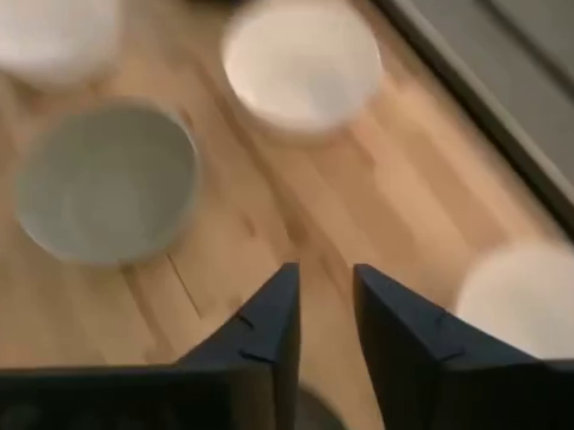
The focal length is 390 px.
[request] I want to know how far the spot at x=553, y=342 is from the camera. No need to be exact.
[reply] 13 inches.
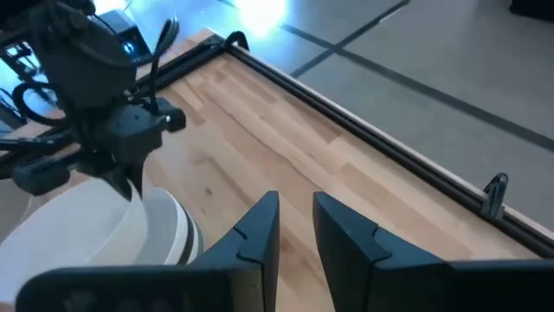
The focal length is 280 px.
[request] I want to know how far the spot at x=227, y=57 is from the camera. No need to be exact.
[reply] 31 inches.
